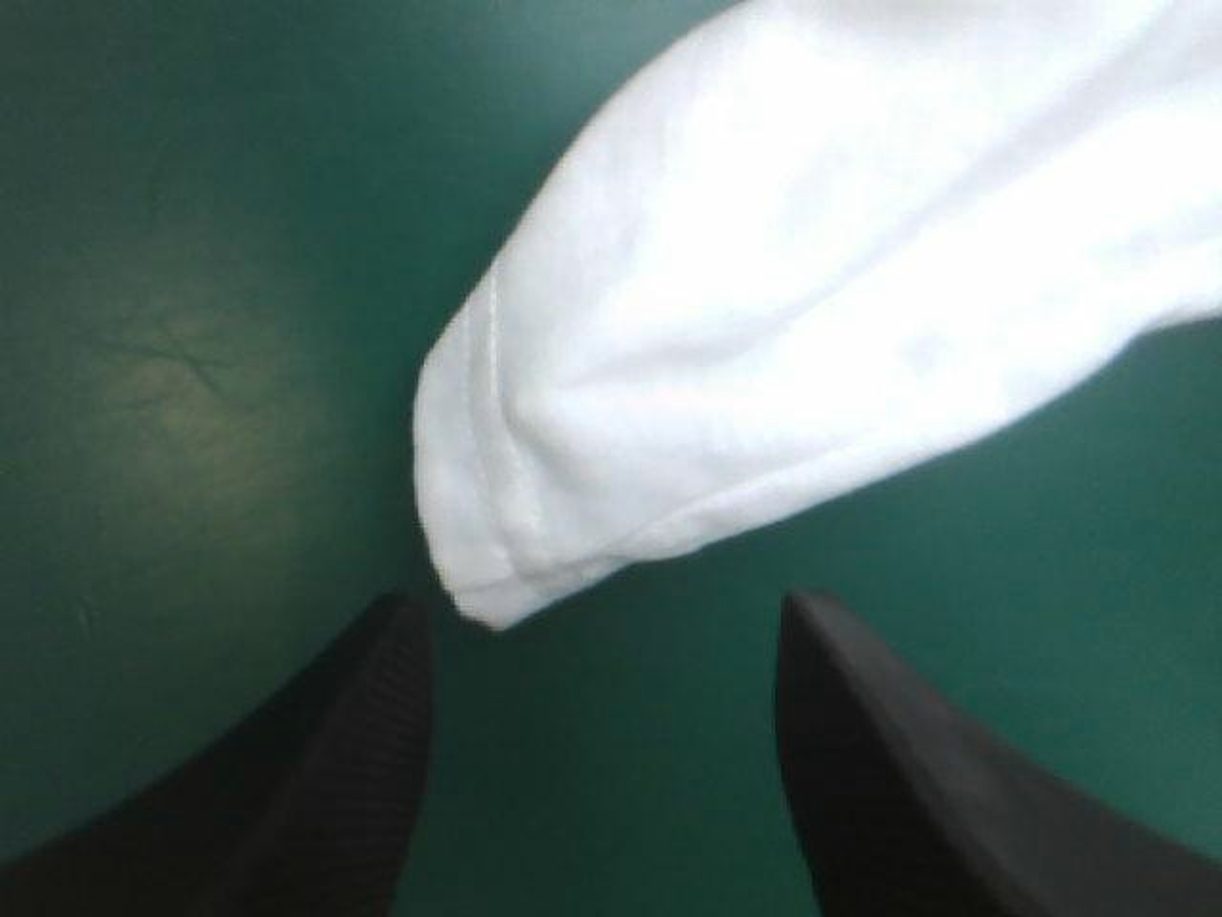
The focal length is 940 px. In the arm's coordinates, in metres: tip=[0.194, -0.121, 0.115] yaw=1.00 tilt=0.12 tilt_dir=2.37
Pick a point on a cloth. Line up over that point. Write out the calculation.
Cloth: at (854, 228)
Spot straight below the gripper: (608, 576)
Gap right in the image ≈ 0.037 m
Gap up in the image ≈ 0.051 m
Image right, in the arm's axes = (cos(yaw), sin(yaw)) = (cos(1.00), sin(1.00)) = (0.540, 0.841)
Image up, in the arm's axes = (-sin(yaw), cos(yaw)) = (-0.841, 0.540)
Move = gap right * image right + gap up * image up = 0.037 * (0.540, 0.841) + 0.051 * (-0.841, 0.540) = (-0.023, 0.059) m
Target = tip + move = (0.194, -0.121) + (-0.023, 0.059) = (0.171, -0.062) m
Length of the move = sqrt((-0.023)^2 + 0.059^2) = 0.063 m
Already lined up (within 0.02 m)? 0.063 >= 0.02, so no
